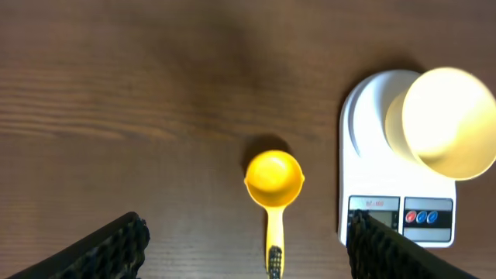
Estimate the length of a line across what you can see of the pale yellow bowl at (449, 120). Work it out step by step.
Real size ~ 11.9 cm
Edge pixels: (449, 67), (449, 177)
Size in the image = 177 - 67 = 110 px
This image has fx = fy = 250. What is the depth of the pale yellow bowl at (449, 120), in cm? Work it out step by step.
Depth = focal length * real size / size in the image = 250 * 11.9 / 110 = 27.0 cm
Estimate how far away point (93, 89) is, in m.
0.297
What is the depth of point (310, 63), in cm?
33.9
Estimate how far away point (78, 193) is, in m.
0.280
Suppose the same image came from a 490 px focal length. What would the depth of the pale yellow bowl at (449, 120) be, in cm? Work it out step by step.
Depth = focal length * real size / size in the image = 490 * 11.9 / 110 = 53.0 cm
